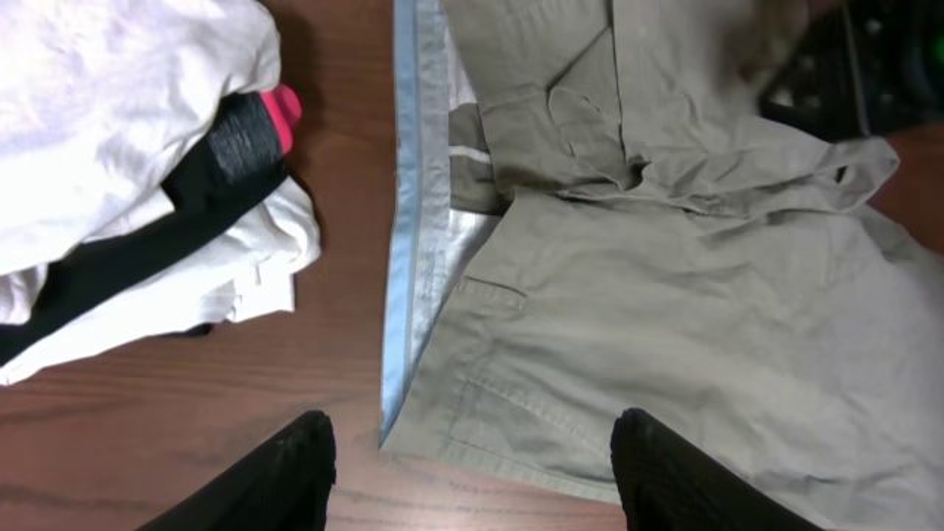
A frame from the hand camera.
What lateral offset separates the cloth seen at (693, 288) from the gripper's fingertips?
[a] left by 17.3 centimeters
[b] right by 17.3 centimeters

[b] right by 17.3 centimeters

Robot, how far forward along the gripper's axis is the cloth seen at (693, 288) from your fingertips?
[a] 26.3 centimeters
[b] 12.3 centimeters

[a] 26.3 centimeters

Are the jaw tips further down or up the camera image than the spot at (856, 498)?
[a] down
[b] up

[b] up

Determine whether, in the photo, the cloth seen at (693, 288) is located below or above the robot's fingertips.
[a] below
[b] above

[b] above

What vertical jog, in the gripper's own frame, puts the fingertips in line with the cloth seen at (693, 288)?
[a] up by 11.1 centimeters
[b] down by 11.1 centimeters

[b] down by 11.1 centimeters

